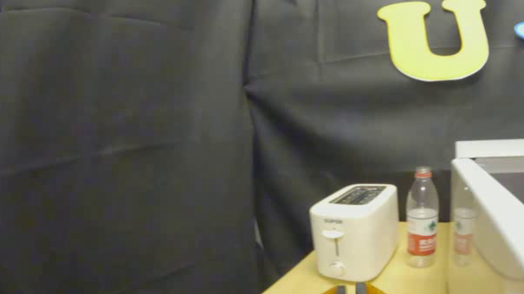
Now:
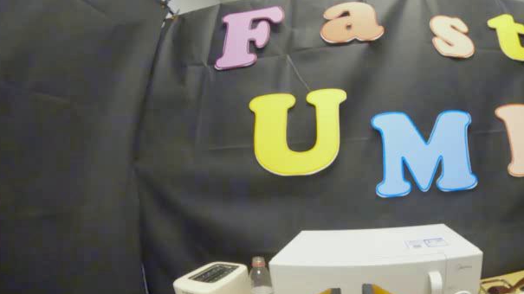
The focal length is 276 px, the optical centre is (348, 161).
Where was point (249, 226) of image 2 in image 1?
[388, 142]
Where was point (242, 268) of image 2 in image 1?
[390, 189]
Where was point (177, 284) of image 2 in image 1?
[317, 210]
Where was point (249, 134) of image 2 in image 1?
[382, 41]
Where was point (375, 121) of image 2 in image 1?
[518, 29]
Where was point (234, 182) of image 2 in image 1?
[367, 94]
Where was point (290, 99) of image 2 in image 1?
[424, 5]
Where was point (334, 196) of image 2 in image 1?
[484, 106]
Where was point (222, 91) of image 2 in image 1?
[340, 6]
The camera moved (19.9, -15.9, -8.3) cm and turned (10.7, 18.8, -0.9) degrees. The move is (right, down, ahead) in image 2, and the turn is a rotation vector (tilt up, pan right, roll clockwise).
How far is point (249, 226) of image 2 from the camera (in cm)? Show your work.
In image 1: (388, 142)
Lens distortion: too large to triangulate
Depth ≈ 89.4 cm
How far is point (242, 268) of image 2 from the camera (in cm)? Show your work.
In image 1: (390, 189)
Lens distortion: too large to triangulate
Depth ≈ 71.7 cm
